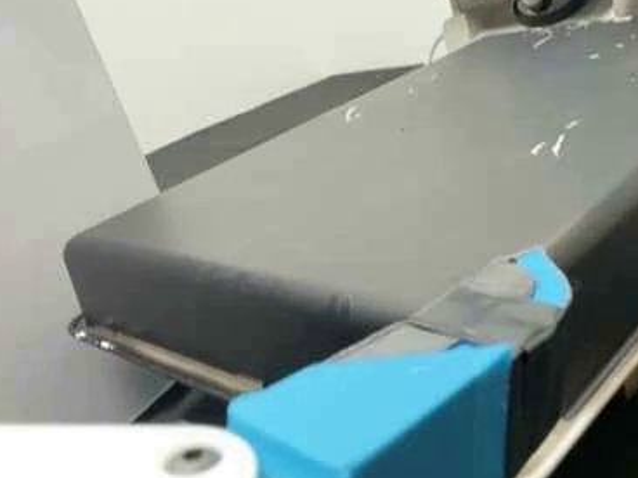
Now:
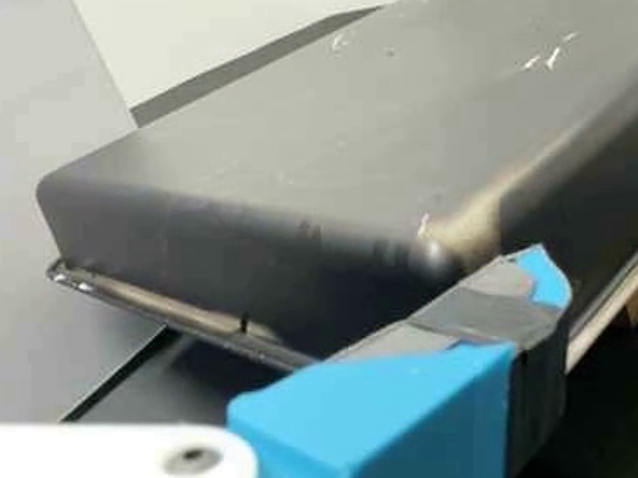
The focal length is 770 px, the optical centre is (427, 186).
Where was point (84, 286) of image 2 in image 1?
[105, 344]
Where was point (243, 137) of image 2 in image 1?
[266, 208]
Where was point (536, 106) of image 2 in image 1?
[543, 193]
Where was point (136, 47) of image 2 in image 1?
[142, 102]
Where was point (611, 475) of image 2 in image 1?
out of view
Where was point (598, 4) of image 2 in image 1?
[598, 93]
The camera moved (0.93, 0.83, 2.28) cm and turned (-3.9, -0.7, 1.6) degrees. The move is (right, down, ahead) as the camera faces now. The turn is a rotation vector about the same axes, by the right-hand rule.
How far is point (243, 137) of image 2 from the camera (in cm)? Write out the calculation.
In image 1: (266, 208)
Lens distortion: small
Without the rotation = (266, 208) rotated by (3.9, 0.7, -1.6) degrees = (276, 160)
Disparity in x = 276 - 243 = 33 px
Pixels from centre = 276 - 427 = -151 px
Depth = (focal length * move right - pixels from centre * move ahead) / disparity = (770 * 0.93 - (-151) * 2.28) / 33 = (716.1 - (-344.28)) / 33 = 1060.38 / 33 = 32.1 cm
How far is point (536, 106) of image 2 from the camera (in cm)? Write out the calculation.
In image 1: (543, 193)
Lens distortion: small
Without the rotation = (543, 193) rotated by (3.9, 0.7, -1.6) degrees = (552, 137)
Disparity in y = 137 - 106 = 31 px
Pixels from centre = 137 - 186 = -49 px
Depth = (focal length * move down - pixels from centre * move ahead) / disparity = (770 * 0.83 - (-49) * 2.28) / 31 = (639.1 - (-111.72)) / 31 = 750.82 / 31 = 24.2 cm
